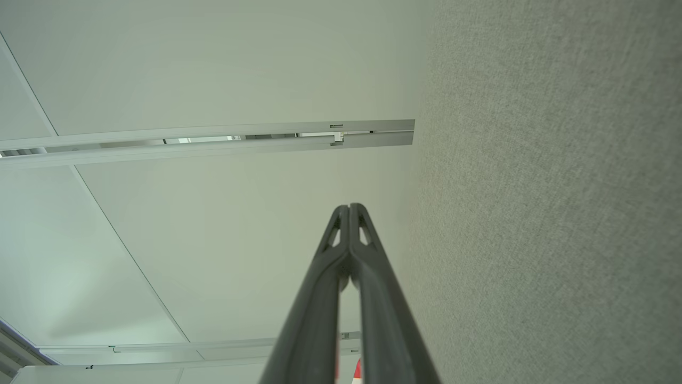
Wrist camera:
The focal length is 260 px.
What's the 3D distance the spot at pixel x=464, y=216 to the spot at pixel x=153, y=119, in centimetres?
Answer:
Approximately 79.4 cm.
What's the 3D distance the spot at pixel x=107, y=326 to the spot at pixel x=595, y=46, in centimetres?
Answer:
Approximately 166.6 cm.
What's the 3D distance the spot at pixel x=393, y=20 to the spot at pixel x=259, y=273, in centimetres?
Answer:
Approximately 93.5 cm.
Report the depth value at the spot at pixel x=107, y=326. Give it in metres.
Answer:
Approximately 1.112 m.
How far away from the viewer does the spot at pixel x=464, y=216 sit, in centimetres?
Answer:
Approximately 25.4 cm.
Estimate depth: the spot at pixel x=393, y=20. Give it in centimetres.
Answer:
Approximately 59.8 cm.
